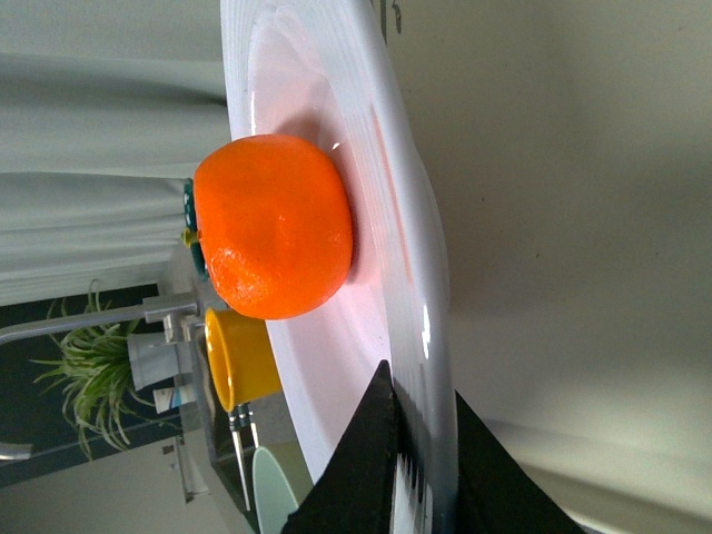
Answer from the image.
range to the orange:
141 millimeters
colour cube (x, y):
not found
